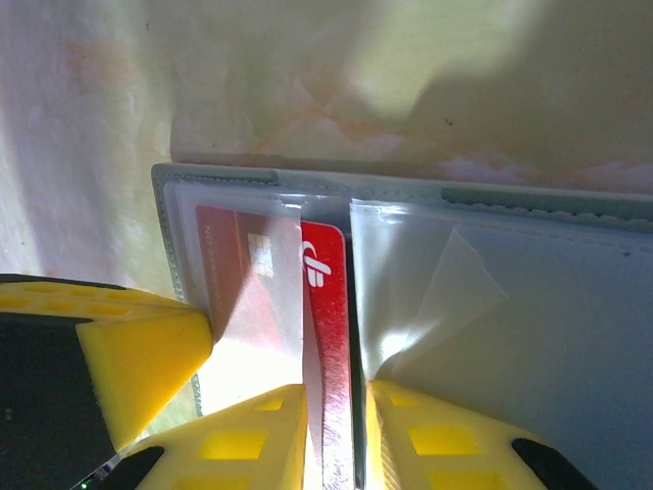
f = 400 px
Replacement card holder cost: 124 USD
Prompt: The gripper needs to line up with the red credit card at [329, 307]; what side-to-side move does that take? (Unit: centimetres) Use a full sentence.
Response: The side offset from the fingertips to the red credit card at [329, 307] works out to 0.2 cm to the left.

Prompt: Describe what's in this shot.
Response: Yellow gripper fingers are over an open holder with clear plastic sleeves and a red card partly tucked into the left one, on a pale marbled surface.

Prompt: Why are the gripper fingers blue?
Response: They aren't blue, the gripper fingers are yellow.

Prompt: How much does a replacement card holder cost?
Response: 124 USD

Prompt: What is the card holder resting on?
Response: a pale marbled surface

